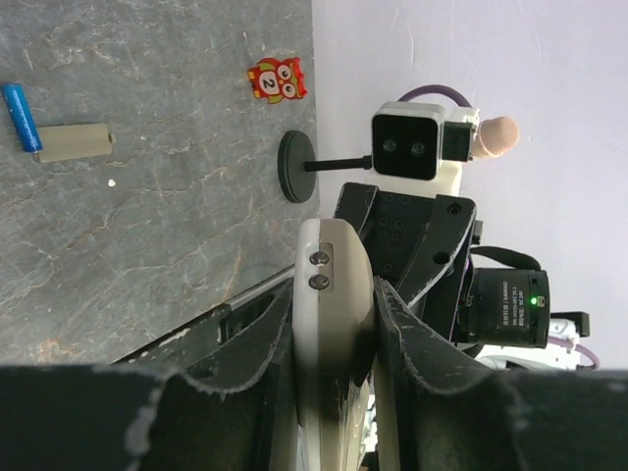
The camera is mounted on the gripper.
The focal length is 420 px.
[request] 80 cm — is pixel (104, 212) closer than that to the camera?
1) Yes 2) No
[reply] 1
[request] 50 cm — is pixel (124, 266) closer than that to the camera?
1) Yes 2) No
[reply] 1
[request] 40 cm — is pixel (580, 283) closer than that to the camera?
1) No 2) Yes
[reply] 1
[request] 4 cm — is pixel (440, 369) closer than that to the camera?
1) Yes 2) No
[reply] 2
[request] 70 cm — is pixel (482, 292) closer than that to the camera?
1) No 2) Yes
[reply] 2
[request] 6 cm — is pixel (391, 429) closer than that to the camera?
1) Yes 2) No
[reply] 2
